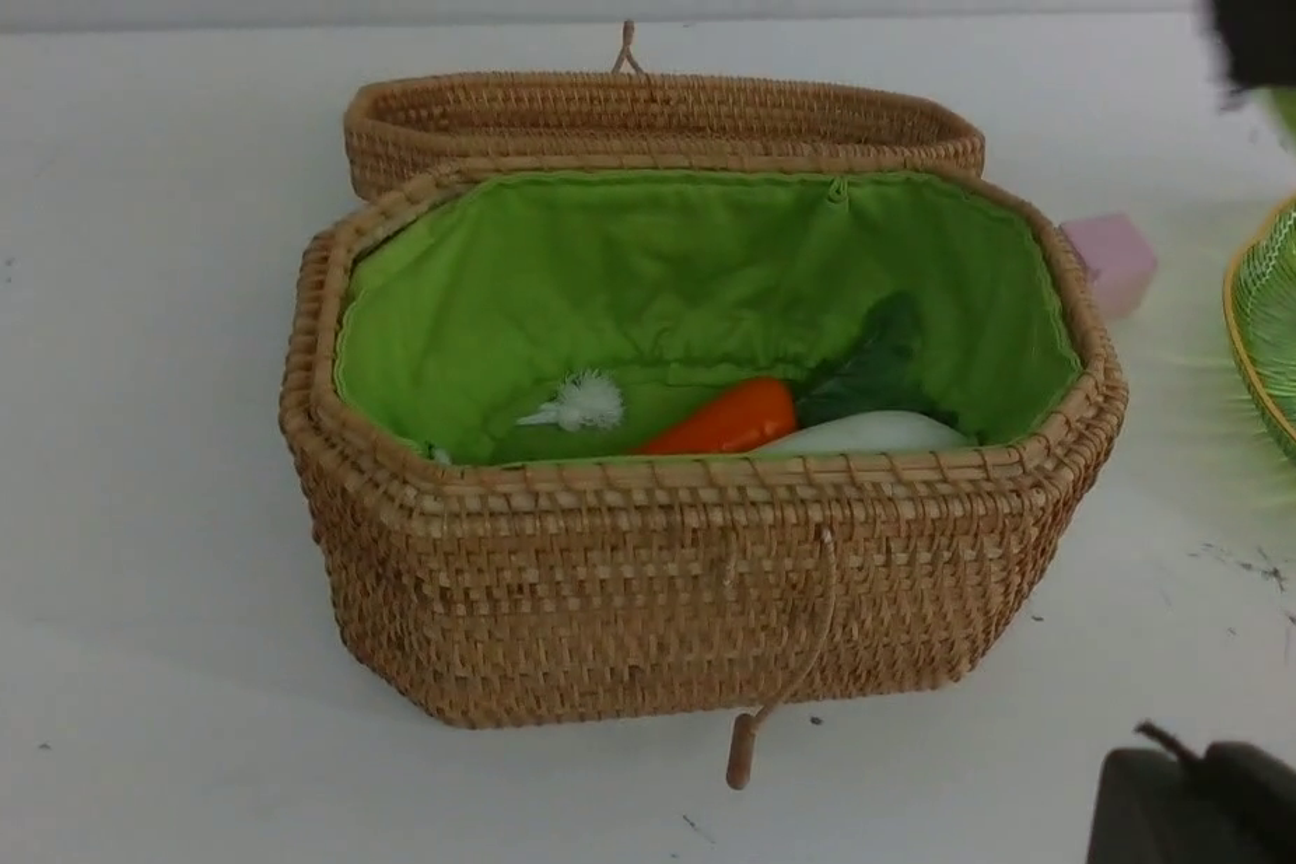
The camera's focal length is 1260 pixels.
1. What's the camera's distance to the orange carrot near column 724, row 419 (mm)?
487
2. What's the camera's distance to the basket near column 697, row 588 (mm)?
372
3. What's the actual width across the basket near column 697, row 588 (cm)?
25.9
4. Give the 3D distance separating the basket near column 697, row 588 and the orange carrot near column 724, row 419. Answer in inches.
5.1
